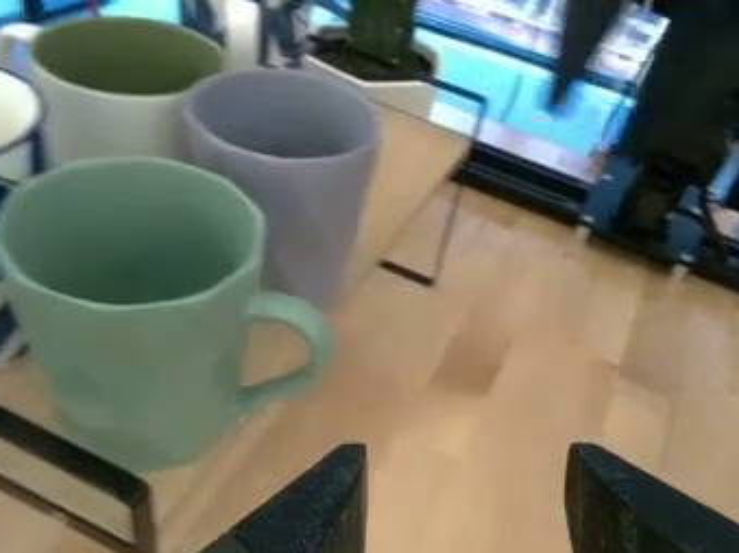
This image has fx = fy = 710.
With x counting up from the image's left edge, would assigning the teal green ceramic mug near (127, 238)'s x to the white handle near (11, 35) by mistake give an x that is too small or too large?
Too large
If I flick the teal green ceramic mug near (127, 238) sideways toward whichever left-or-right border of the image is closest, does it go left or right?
Left
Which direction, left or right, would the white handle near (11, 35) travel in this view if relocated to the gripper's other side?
Right
